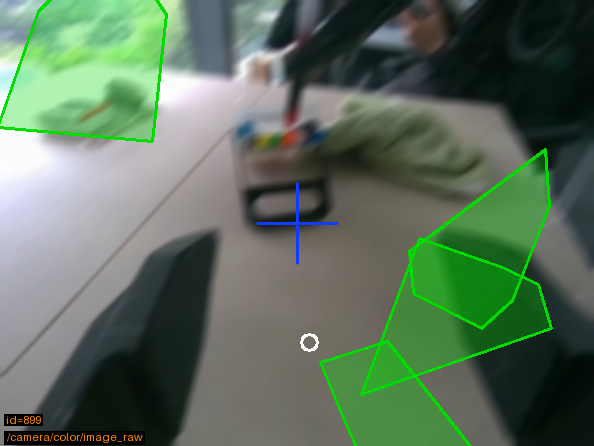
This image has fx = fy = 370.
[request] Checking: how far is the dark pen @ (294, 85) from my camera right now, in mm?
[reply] 244
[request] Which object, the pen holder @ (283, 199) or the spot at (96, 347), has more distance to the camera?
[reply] pen holder @ (283, 199)
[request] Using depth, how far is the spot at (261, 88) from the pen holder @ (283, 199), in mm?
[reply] 329
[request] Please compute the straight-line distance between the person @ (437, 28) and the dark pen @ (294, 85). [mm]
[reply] 699
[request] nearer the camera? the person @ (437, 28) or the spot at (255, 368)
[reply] spot at (255, 368)
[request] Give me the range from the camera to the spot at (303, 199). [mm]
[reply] 350
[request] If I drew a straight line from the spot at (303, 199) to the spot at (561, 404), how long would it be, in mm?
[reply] 299
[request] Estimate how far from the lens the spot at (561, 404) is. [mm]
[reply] 59
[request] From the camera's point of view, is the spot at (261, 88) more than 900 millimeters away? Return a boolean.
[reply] False
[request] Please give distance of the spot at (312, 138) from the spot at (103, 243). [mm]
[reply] 194
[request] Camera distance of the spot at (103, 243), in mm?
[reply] 301
